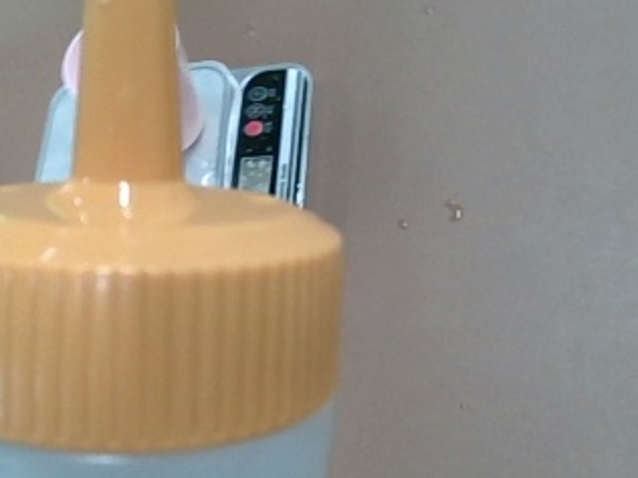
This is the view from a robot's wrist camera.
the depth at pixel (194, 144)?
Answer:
535 mm
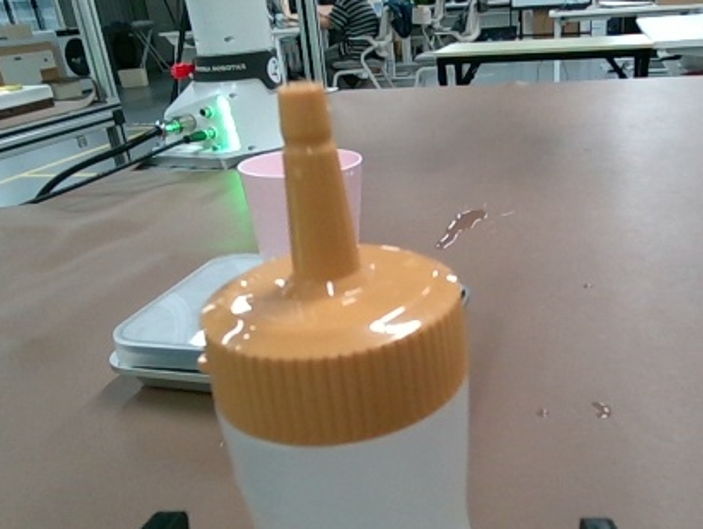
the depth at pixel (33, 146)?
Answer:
1670 mm
